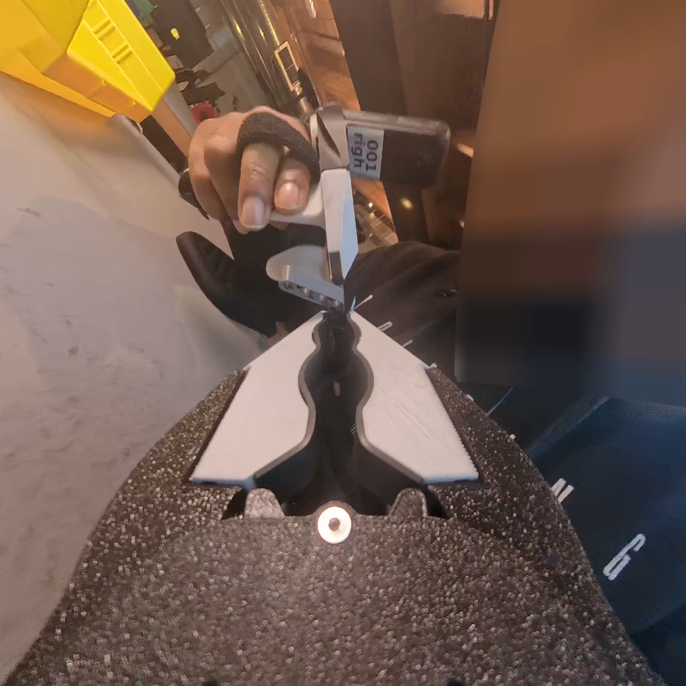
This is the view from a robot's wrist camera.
**Estimate the distance between the camera and the spot at column 372, row 89. Measure in mm. Use a full sentence.**
The camera's distance to the spot at column 372, row 89 comes out to 3532 mm.

**How much distance lies between the spot at column 78, row 0 and the spot at column 221, row 8, point to point? Measure in mm. Use a full sentence.**
Measured point to point, the spot at column 78, row 0 and the spot at column 221, row 8 are 6069 mm apart.

**What's the depth of the spot at column 287, row 452 in this frame? Measure in mm. Use a full sentence.**
The range from the camera to the spot at column 287, row 452 is 69 mm.

**Distance between the spot at column 74, row 328 and the spot at column 43, row 422 please
Measure in mm. Reply in plain English.**
Straight-line distance, the spot at column 74, row 328 to the spot at column 43, row 422: 55 mm.

**Is the spot at column 43, row 422 farther from the camera than the spot at column 78, row 0, or is it the other way around? Use a full sentence.**
Comparing how far the spot at column 43, row 422 and the spot at column 78, row 0 are from the camera, the farther is the spot at column 78, row 0.

